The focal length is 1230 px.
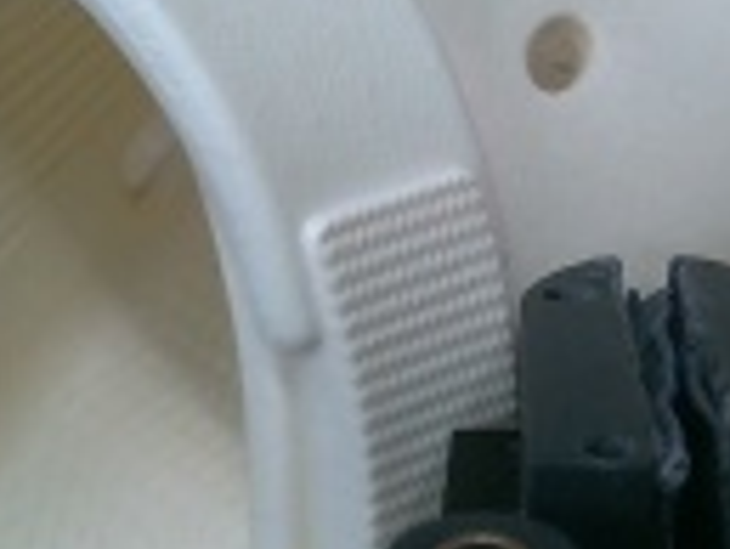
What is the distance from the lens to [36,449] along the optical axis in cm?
19.0

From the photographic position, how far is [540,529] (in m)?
0.073

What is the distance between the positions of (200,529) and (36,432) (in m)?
0.028

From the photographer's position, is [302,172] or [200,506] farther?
[200,506]

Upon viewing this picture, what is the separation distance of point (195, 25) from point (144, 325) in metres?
0.110

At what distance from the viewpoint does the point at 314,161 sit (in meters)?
0.087

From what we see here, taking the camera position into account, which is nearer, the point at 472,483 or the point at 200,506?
the point at 472,483

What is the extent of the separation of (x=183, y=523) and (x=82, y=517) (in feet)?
0.050

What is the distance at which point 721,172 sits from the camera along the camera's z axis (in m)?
0.120

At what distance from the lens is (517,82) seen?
0.117 m

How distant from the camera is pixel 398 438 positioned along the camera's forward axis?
90 millimetres

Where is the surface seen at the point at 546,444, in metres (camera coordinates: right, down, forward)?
(0.012, 0.011, 0.078)

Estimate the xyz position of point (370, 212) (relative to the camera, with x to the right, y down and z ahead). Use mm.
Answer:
(1, -4, 88)

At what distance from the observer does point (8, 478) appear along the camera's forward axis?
0.188 metres

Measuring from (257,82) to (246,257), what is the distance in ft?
0.039

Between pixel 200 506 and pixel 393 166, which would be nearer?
pixel 393 166

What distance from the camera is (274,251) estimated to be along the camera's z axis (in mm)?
86
